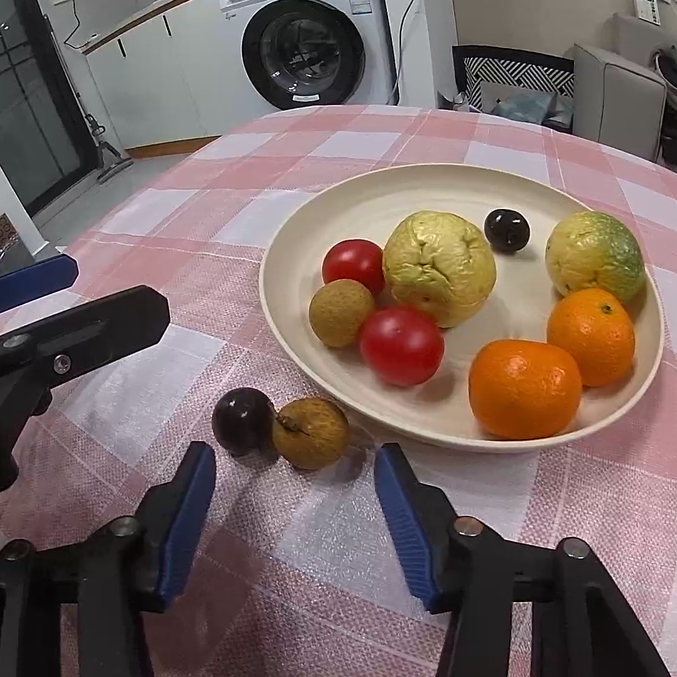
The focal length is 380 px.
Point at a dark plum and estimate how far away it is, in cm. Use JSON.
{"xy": [242, 413], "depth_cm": 13.5}
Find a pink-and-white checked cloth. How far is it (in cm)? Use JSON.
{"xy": [297, 631], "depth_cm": 10.1}
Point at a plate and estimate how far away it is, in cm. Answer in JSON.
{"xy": [367, 205], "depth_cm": 22.1}
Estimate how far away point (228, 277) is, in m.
0.224
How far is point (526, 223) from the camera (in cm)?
17.0
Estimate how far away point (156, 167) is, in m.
1.845
